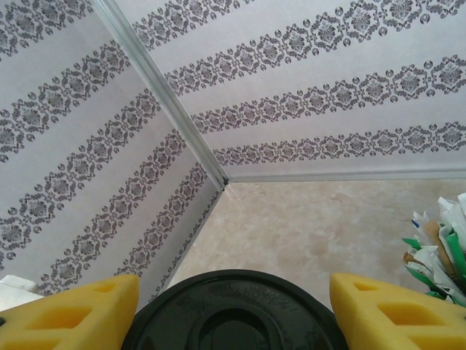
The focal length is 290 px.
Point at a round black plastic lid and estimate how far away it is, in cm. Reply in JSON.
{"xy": [233, 314], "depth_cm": 8.5}
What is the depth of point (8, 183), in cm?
52.3
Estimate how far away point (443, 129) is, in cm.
55.6
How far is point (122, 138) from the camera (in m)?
0.712
